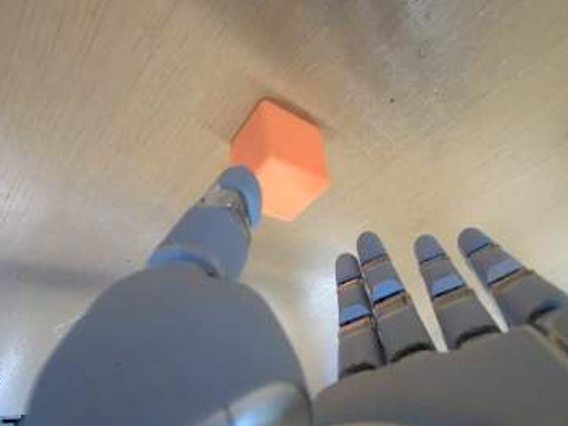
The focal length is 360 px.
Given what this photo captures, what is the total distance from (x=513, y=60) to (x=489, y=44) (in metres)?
0.021

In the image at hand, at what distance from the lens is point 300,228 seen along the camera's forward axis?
1.032 ft

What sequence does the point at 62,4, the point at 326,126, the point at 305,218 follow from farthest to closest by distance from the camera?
the point at 305,218
the point at 326,126
the point at 62,4

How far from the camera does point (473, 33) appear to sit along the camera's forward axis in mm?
184

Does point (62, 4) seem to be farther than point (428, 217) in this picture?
No

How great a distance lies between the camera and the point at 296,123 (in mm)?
209

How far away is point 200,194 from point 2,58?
4.63 inches

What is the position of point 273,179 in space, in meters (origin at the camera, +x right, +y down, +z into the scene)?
(-0.004, -0.015, 0.192)

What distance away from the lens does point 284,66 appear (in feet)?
0.632

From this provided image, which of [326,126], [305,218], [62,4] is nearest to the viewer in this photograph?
[62,4]

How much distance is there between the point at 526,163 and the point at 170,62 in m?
0.258

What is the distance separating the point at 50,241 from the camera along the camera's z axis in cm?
30.5

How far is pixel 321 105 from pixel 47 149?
0.529 feet

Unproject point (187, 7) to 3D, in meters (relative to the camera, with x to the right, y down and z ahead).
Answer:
(-0.040, -0.080, 0.170)

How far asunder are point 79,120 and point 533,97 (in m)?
0.267

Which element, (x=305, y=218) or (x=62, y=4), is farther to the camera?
(x=305, y=218)

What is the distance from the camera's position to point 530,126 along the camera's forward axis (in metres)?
0.237

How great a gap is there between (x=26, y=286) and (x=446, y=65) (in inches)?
15.57

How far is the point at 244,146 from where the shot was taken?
20.8cm

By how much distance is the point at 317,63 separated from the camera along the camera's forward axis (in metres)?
0.193

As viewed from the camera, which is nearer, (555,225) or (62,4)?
(62,4)

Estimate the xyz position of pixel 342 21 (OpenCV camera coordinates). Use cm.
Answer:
(2.9, -8.1, 17.7)

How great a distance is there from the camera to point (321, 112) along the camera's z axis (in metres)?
0.217
